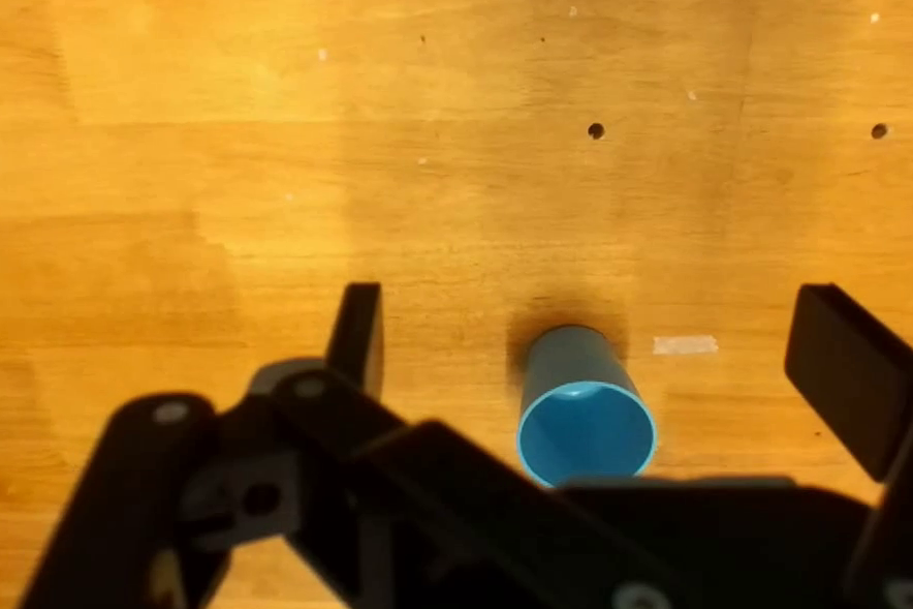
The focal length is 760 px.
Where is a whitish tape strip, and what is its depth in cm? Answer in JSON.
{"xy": [667, 344], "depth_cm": 49.1}
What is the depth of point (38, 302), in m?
0.505
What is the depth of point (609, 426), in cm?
46.6
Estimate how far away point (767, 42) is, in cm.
41.9
